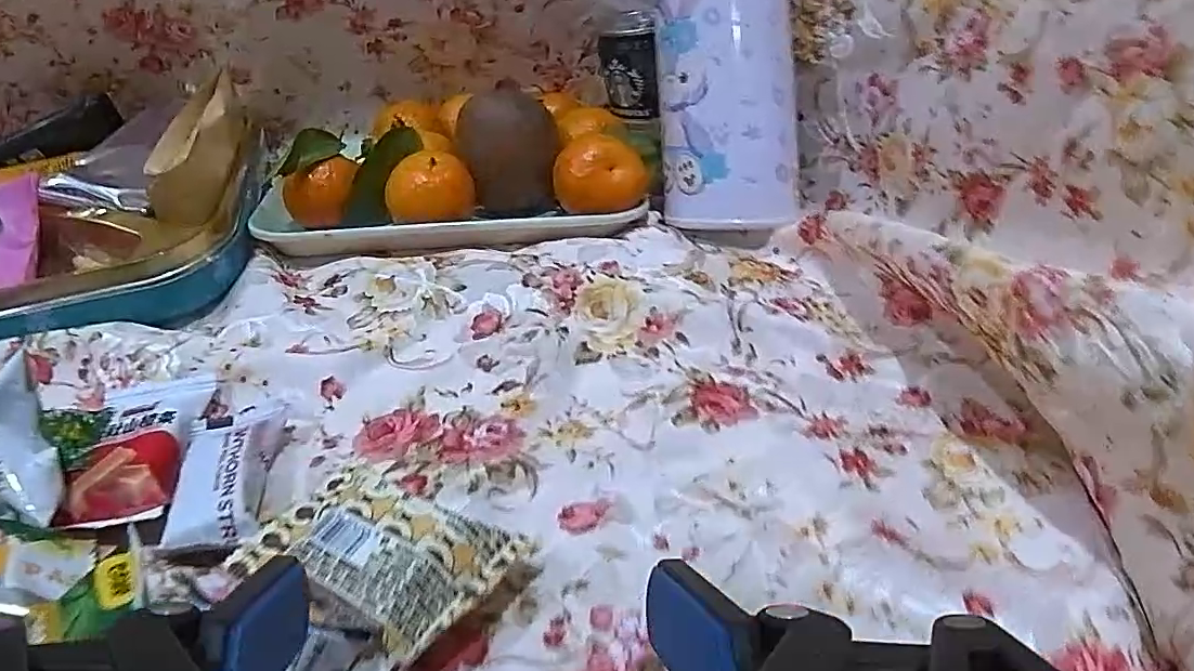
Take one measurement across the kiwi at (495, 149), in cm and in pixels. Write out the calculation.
Actual size: about 4.6 cm
Edge pixels: (456, 145), (555, 157)
Apparent size = sqrt((555 - 456)^2 + (157 - 145)^2) = 100 px
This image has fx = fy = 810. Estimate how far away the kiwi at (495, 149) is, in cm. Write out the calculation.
Depth = focal length * actual size / apparent size = 810 * 4.6 / 100 = 37.3 cm
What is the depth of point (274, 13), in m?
0.414
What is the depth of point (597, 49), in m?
0.429
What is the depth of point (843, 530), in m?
0.203
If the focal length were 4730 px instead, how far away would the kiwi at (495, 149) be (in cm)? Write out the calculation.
Depth = focal length * actual size / apparent size = 4730 * 4.6 / 100 = 217.6 cm
